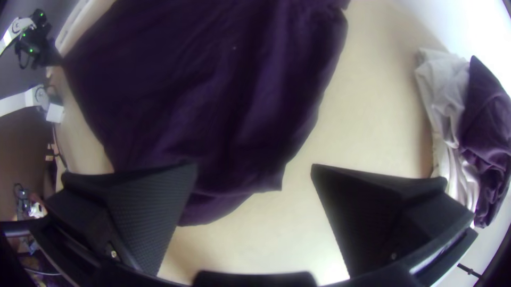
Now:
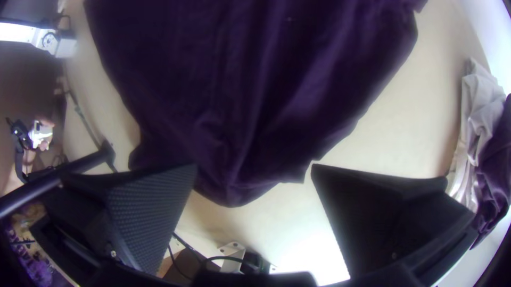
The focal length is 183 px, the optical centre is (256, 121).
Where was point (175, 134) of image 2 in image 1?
hidden
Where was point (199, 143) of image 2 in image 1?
hidden
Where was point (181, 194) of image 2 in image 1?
on the gripper
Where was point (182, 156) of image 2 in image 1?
hidden
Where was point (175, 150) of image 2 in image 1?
hidden
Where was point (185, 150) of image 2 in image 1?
hidden
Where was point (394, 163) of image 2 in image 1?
hidden
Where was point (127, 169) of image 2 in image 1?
hidden
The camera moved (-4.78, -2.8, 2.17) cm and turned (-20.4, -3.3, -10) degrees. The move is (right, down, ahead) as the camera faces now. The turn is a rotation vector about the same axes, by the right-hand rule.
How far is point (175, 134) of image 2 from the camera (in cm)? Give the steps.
In image 1: hidden, so can't triangulate
Depth ≈ 20.7 cm
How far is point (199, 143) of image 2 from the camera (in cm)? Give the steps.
In image 1: hidden, so can't triangulate
Depth ≈ 19.8 cm
